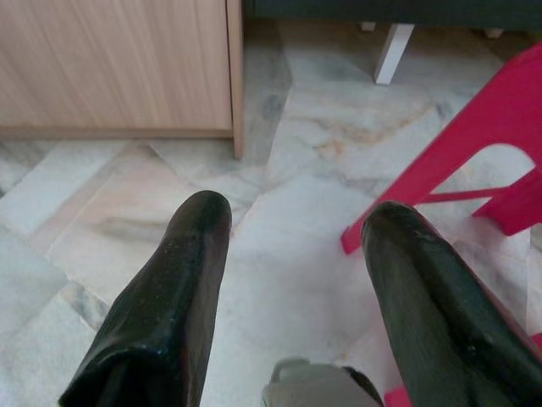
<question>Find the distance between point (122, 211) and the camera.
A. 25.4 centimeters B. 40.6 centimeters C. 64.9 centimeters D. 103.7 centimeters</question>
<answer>C</answer>
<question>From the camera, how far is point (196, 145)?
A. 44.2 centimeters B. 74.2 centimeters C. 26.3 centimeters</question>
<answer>B</answer>
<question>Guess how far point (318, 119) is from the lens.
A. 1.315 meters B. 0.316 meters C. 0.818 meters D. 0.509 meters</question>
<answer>C</answer>
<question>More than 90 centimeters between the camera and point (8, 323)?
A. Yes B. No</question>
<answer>B</answer>
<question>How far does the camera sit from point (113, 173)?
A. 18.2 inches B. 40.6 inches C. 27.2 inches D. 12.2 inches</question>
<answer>C</answer>
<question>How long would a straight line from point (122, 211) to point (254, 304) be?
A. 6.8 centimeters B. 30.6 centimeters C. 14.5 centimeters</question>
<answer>B</answer>
